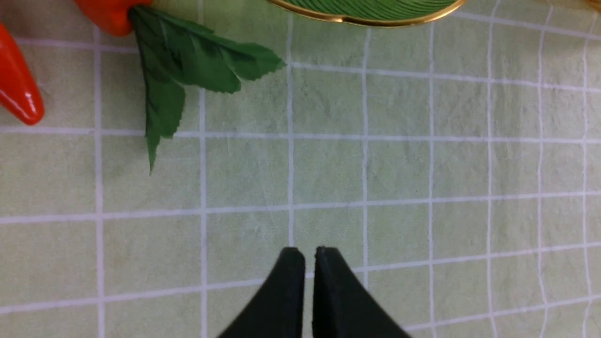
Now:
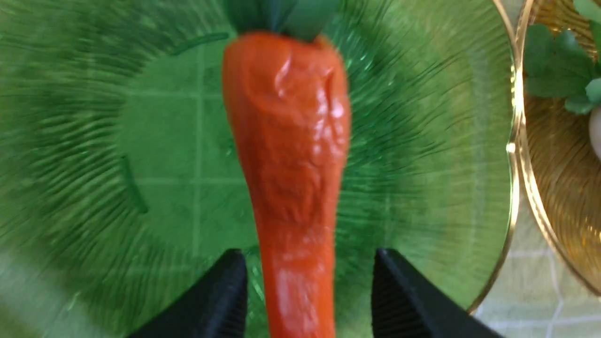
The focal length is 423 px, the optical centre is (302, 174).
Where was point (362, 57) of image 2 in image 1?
out of view
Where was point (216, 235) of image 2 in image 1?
out of view
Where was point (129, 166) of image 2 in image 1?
out of view
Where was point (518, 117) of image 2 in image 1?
out of view
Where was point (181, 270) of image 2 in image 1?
out of view
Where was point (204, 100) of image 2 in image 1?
out of view
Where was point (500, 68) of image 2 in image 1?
out of view
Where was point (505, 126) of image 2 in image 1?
out of view
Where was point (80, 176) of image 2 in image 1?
out of view
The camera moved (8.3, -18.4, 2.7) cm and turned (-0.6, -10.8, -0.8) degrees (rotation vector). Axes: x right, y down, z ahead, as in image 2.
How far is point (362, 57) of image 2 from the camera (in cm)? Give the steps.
Match in image 1: out of view, so can't triangulate
Depth ≈ 21.0 cm
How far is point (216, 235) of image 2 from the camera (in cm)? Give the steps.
Match in image 1: out of view, so can't triangulate
Depth ≈ 20.1 cm
